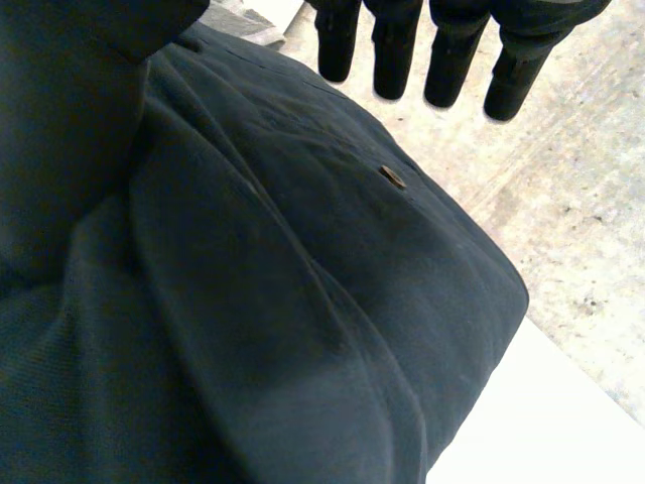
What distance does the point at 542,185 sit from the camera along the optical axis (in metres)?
0.587

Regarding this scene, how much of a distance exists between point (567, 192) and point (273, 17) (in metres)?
0.654

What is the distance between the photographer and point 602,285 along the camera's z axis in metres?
0.540

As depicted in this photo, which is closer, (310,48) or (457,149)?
(457,149)

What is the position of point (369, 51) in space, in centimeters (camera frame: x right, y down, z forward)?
(9.7, -36.0, 76.3)

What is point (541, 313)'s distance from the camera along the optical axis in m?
0.578

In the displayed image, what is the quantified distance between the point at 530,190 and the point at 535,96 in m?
0.144

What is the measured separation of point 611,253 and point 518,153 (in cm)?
19.1

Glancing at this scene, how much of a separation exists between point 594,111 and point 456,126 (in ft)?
0.631

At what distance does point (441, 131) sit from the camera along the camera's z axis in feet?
2.218

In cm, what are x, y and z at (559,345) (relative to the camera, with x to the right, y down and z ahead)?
(34.4, 15.2, 56.3)

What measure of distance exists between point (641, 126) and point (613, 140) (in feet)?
0.111

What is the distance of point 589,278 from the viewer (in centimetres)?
54.8

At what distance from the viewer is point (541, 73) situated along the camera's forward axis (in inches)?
23.43

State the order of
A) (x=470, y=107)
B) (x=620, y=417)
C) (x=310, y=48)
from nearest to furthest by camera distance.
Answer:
(x=620, y=417) < (x=470, y=107) < (x=310, y=48)

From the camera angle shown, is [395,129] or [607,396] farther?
[395,129]

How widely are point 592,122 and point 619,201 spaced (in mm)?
118

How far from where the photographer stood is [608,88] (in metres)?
0.550

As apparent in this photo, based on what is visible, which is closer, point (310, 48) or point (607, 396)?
point (607, 396)

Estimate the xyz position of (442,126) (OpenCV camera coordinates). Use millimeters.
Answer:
(211, -191, 675)

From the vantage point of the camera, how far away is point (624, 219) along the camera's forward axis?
1.741 feet

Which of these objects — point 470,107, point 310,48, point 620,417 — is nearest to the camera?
point 620,417

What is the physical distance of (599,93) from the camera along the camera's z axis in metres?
0.555
